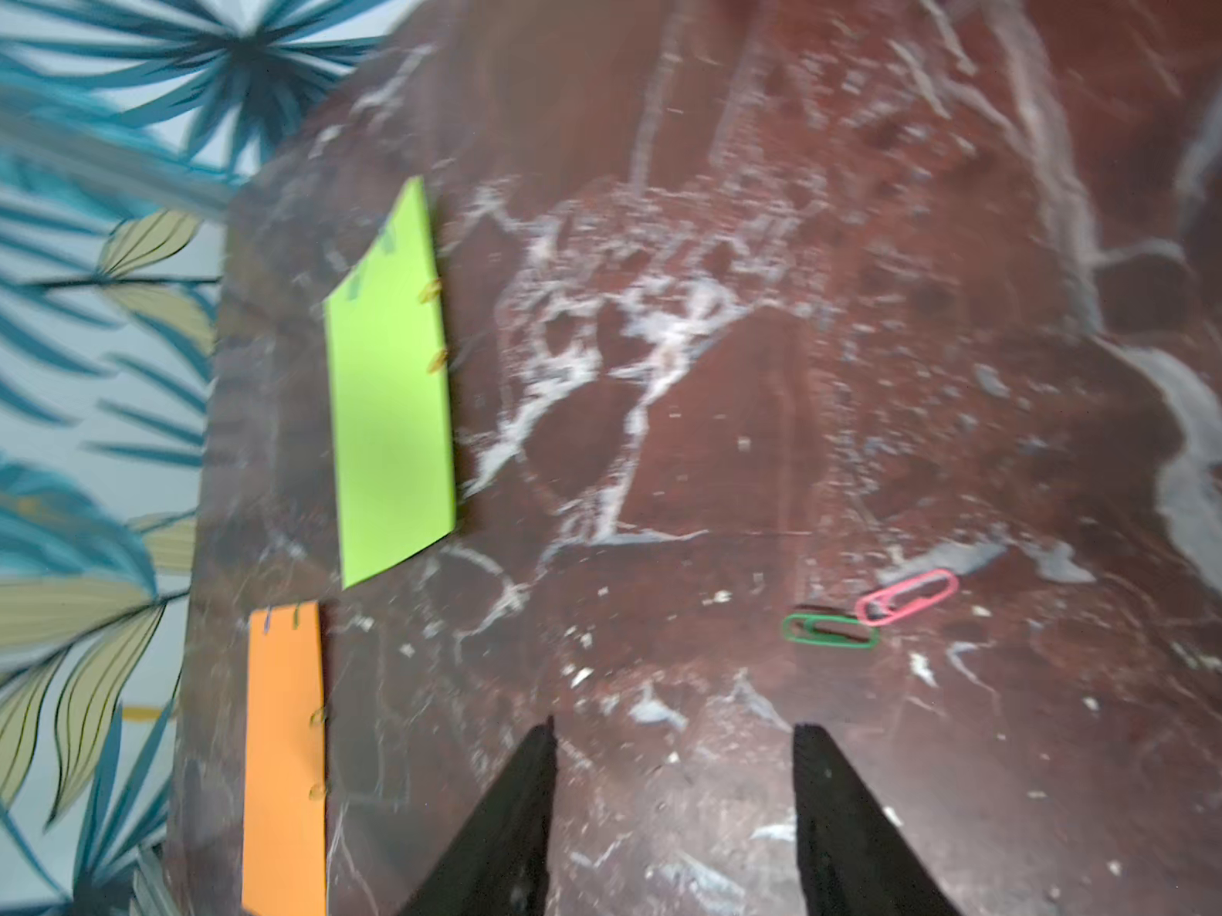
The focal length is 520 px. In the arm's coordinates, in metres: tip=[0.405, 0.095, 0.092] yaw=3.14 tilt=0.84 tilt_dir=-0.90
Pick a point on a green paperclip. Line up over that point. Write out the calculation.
Green paperclip: pixel (829, 631)
Where the gripper would land: (823, 669)
Error right in the picture ≈ 0.002 m
Error up in the picture ≈ 0.011 m
Picture right, in the arm's axes = (cos(yaw), sin(yaw)) = (cos(3.14), sin(3.14)) = (-1.000, 0.002)
Picture up, in the arm's axes = (-sin(yaw), cos(yaw)) = (-0.002, -1.000)
Move = error right × picture right + error up × picture up = 0.002 × (-1.000, 0.002) + 0.011 × (-0.002, -1.000) = (-0.002, -0.011) m
Target = tip + move = (0.405, 0.095) + (-0.002, -0.011) = (0.403, 0.084) m
Length of the move = √((-0.002)² + (-0.011)²) = 0.011 m
Lined up to begin with (within 0.02 m)? 0.011 < 0.02, so yes
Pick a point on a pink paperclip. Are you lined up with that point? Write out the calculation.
Pink paperclip: pixel (908, 596)
Where the gripper would land: (823, 669)
Error right in the picture ≈ 0.026 m
Error up in the picture ≈ 0.022 m
Picture right, in the arm's axes = (cos(yaw), sin(yaw)) = (cos(3.14), sin(3.14)) = (-1.000, 0.002)
Picture up, in the arm's axes = (-sin(yaw), cos(yaw)) = (-0.002, -1.000)
Move = error right × picture right + error up × picture up = 0.026 × (-1.000, 0.002) + 0.022 × (-0.002, -1.000) = (-0.026, -0.022) m
Target = tip + move = (0.405, 0.095) + (-0.026, -0.022) = (0.379, 0.073) m
Length of the move = √((-0.026)² + (-0.022)²) = 0.034 m
Lined up (within 0.02 m)? 0.034 ≥ 0.02, so no
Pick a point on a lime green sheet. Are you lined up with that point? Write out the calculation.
Lime green sheet: pixel (391, 417)
Where the gripper would land: (823, 669)
Error right in the picture ≈ -0.274 m
Error up in the picture ≈ 0.109 m
Picture right, in the arm's axes = (cos(yaw), sin(yaw)) = (cos(3.14), sin(3.14)) = (-1.000, 0.002)
Picture up, in the arm's axes = (-sin(yaw), cos(yaw)) = (-0.002, -1.000)
Move = error right × picture right + error up × picture up = -0.274 × (-1.000, 0.002) + 0.109 × (-0.002, -1.000) = (0.274, -0.110) m
Target = tip + move = (0.405, 0.095) + (0.274, -0.110) = (0.679, -0.015) m
Length of the move = √(0.274² + (-0.110)²) = 0.295 m
Lined up (within 0.02 m)? 0.295 ≥ 0.02, so no
